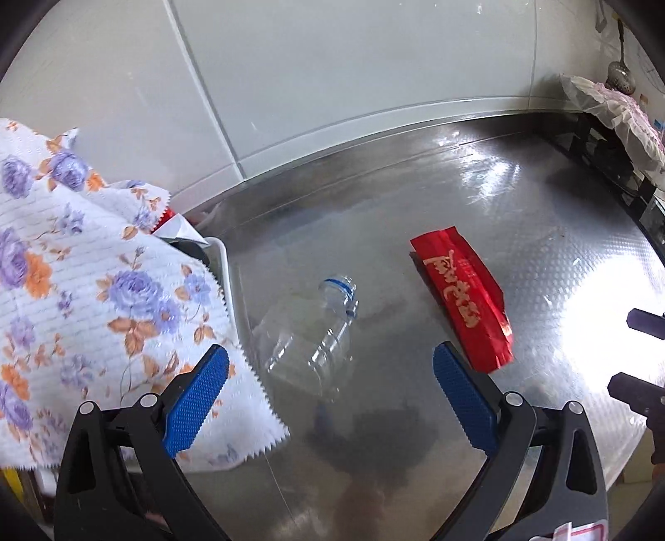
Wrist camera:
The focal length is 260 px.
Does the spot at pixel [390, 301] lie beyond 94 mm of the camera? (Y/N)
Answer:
Y
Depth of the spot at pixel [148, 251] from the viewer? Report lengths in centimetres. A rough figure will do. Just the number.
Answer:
15
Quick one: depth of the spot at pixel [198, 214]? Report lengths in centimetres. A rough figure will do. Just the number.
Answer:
29
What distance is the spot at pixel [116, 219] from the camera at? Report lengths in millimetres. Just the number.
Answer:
134
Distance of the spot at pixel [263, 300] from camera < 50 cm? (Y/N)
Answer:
Y
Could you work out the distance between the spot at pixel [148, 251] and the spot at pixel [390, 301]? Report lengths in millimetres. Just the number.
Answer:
203
